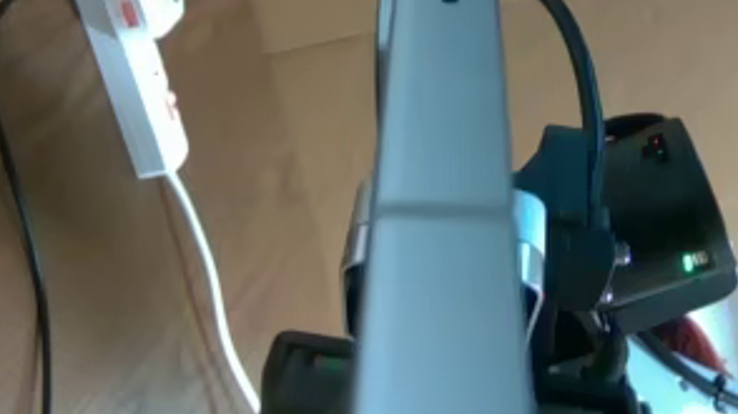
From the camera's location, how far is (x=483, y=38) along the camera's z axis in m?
0.099

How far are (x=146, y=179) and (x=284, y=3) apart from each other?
1.416 ft

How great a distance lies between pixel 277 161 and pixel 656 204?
73.9 centimetres

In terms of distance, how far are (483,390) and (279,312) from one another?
830 mm

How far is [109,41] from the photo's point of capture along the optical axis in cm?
57.6

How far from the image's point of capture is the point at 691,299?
275 millimetres

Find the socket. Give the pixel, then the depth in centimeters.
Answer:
[134,46], 58.8 centimeters

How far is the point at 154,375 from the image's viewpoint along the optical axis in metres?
0.594

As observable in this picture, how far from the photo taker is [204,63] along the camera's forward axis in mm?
789

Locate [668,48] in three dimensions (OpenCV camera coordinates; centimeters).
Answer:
(35.9, -18.8, 94.0)

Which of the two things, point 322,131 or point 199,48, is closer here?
point 199,48

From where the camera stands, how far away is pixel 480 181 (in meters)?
0.083

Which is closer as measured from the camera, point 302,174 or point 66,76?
point 66,76

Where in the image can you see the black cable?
[31,249]

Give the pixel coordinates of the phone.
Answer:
(438, 146)

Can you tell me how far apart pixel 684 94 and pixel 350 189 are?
0.439 meters

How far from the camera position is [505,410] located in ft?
0.217

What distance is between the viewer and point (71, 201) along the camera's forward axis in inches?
20.60

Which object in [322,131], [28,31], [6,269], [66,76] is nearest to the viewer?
[6,269]

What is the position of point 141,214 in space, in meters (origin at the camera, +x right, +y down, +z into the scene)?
(-0.165, 0.004, 0.613)
